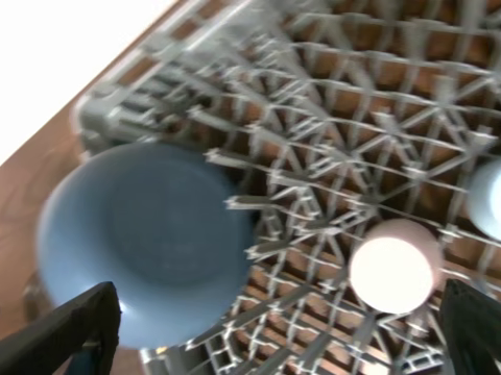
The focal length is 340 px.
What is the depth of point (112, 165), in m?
0.286
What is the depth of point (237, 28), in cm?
40.0
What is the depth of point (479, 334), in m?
0.073
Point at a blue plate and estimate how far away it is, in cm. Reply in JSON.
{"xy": [141, 230], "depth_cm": 27.0}
